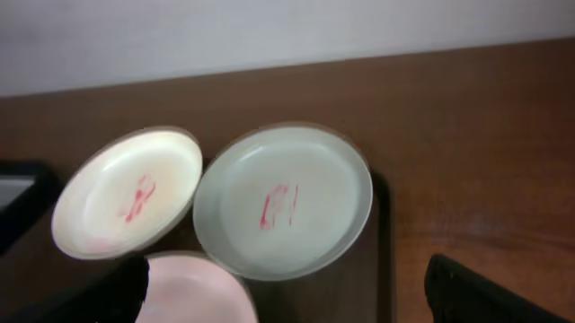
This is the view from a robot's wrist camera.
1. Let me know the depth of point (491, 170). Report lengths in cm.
31.9
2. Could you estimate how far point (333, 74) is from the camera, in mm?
552
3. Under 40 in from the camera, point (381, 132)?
yep
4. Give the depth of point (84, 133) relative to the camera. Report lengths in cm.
53.8
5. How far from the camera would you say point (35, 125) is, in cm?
60.0
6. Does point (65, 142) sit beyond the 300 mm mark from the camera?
yep
